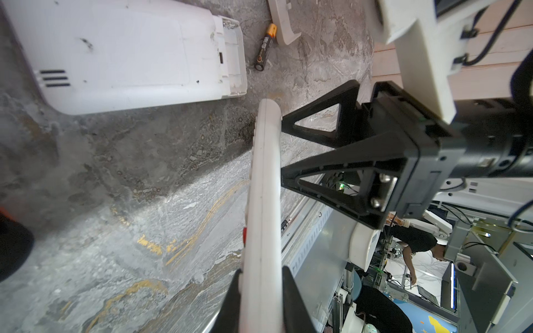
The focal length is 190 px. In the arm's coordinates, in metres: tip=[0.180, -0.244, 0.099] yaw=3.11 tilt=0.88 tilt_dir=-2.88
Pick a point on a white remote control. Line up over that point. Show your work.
White remote control: at (264, 187)
Spot straight below the gripper: (174, 221)
Offset right in the picture ≈ 0.015 m
Offset up in the picture ≈ 0.039 m
Picture right, in the arm's axes = (cos(yaw), sin(yaw)) = (cos(3.11), sin(3.11)) = (-1.000, 0.032)
Picture up, in the arm's axes = (-sin(yaw), cos(yaw)) = (-0.032, -1.000)
Move = offset right · picture right + offset up · picture up = 0.015 · (-1.000, 0.032) + 0.039 · (-0.032, -1.000) = (-0.016, -0.039) m
New position = tip + move = (0.180, -0.244) + (-0.016, -0.039) = (0.164, -0.283) m
Length of the move = √((-0.016)² + (-0.039)²) = 0.042 m
Already lined up (within 0.02 m)? 0.042 ≥ 0.02, so no
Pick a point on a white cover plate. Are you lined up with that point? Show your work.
White cover plate: at (284, 23)
Spot straight below the gripper: (174, 221)
Offset right in the picture ≈ 0.133 m
Offset up in the picture ≈ 0.169 m
Picture right, in the arm's axes = (cos(yaw), sin(yaw)) = (cos(3.11), sin(3.11)) = (-1.000, 0.032)
Picture up, in the arm's axes = (-sin(yaw), cos(yaw)) = (-0.032, -1.000)
Move = offset right · picture right + offset up · picture up = 0.133 · (-1.000, 0.032) + 0.169 · (-0.032, -1.000) = (-0.138, -0.165) m
New position = tip + move = (0.180, -0.244) + (-0.138, -0.165) = (0.042, -0.409) m
Length of the move = √((-0.138)² + (-0.165)²) = 0.215 m
Lined up (within 0.02 m)? 0.215 ≥ 0.02, so no
